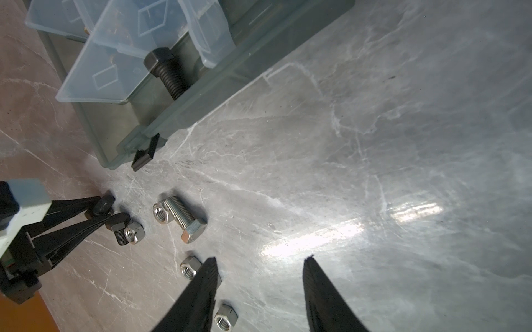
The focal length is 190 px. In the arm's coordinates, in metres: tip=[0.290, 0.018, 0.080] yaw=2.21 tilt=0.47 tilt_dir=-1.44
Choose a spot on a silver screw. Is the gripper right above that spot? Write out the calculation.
Silver screw: at (183, 216)
Going straight down, the gripper lands at: (295, 207)
Offset right in the image ~ -0.116 m
Offset up in the image ~ -0.028 m
Image right, in the arm's axes = (cos(yaw), sin(yaw)) = (cos(2.21), sin(2.21)) = (-0.597, 0.803)
Image up, in the arm's axes = (-sin(yaw), cos(yaw)) = (-0.803, -0.597)
Move = offset right * image right + offset up * image up = -0.116 * (-0.597, 0.803) + (-0.028) * (-0.803, -0.597) = (0.092, -0.076) m
New position = tip + move = (0.290, 0.018) + (0.092, -0.076) = (0.382, -0.058) m
Distance to move = sqrt(0.092**2 + (-0.076)**2) = 0.119 m
Lined up (within 0.02 m)? 0.119 >= 0.02, so no
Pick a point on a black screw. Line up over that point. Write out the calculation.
Black screw: at (167, 73)
Going straight down, the gripper lands at: (295, 207)
Offset right in the image ~ -0.110 m
Offset up in the image ~ 0.102 m
Image right, in the arm's axes = (cos(yaw), sin(yaw)) = (cos(2.21), sin(2.21)) = (-0.597, 0.803)
Image up, in the arm's axes = (-sin(yaw), cos(yaw)) = (-0.803, -0.597)
Move = offset right * image right + offset up * image up = -0.110 * (-0.597, 0.803) + 0.102 * (-0.803, -0.597) = (-0.016, -0.149) m
New position = tip + move = (0.290, 0.018) + (-0.016, -0.149) = (0.274, -0.131) m
Distance to move = sqrt((-0.016)**2 + (-0.149)**2) = 0.150 m
Lined up to begin with (within 0.02 m)? 0.150 >= 0.02, so no
